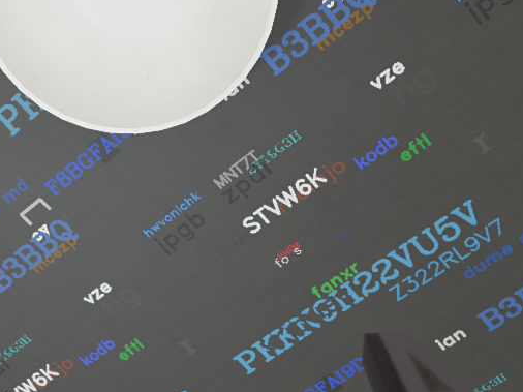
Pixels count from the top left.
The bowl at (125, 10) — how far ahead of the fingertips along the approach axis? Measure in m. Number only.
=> 0.322
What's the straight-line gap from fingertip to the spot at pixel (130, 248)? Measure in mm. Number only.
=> 364
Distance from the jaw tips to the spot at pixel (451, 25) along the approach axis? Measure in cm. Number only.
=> 32.0
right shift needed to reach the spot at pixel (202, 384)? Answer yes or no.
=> yes
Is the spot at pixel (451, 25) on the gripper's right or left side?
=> right
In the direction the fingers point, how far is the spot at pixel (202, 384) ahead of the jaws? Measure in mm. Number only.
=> 325
